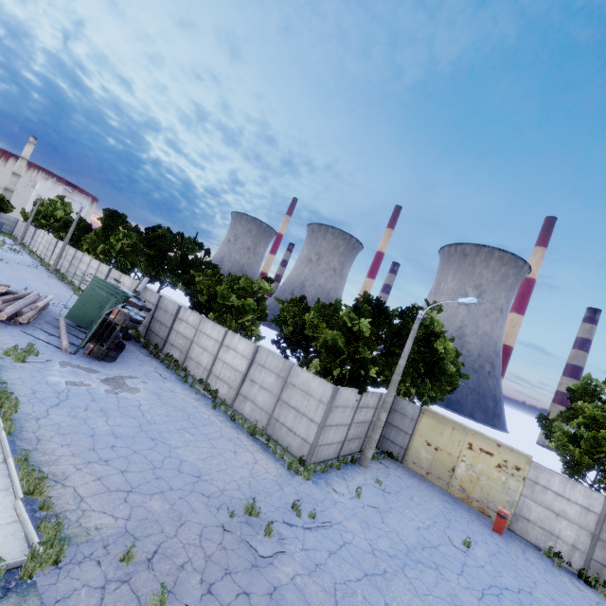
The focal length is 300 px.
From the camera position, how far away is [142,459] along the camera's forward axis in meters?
9.47

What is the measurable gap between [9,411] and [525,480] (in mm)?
22122

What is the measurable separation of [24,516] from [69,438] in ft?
10.9

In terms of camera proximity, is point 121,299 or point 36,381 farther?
point 121,299

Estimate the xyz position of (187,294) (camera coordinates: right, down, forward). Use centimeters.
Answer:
(-1121, -78, 2953)

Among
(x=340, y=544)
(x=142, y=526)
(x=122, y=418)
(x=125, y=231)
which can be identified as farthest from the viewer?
(x=125, y=231)

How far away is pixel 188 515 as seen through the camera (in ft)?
26.2

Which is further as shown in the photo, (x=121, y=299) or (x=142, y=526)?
(x=121, y=299)

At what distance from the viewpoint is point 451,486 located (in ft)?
52.7

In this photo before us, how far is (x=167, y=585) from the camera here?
6004mm

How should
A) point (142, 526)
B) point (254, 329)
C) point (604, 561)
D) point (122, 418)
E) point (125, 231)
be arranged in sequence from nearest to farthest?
point (142, 526) < point (122, 418) < point (604, 561) < point (254, 329) < point (125, 231)

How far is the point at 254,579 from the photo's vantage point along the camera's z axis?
6.93 metres

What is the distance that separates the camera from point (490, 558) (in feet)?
39.7

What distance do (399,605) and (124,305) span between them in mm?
18345

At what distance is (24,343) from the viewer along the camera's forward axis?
47.0ft

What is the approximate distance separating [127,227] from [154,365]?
25793 millimetres

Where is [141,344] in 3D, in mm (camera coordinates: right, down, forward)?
(-11647, 2972, 21859)

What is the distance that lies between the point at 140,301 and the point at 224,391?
10.2 meters

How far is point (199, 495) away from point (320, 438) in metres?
6.27

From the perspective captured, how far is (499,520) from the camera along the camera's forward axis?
14.7m

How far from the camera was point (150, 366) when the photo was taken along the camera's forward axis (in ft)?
59.5

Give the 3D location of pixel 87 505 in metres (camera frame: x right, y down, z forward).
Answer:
(-5.03, 4.72, 7.07)
